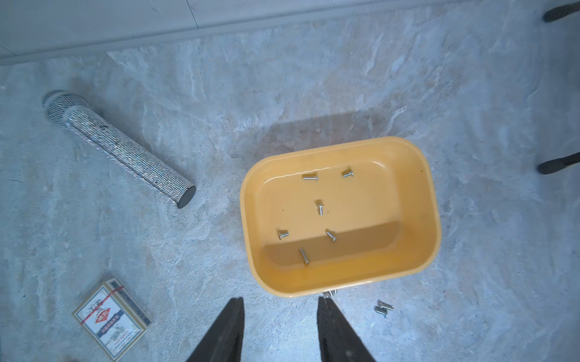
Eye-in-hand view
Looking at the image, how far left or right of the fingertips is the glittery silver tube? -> Left 28 centimeters.
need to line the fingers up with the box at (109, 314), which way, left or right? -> Left.
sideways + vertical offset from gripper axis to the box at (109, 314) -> Left 24 centimeters; down 18 centimeters.
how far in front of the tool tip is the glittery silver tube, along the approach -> 22 centimeters.
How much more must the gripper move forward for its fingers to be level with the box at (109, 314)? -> 11 centimeters.
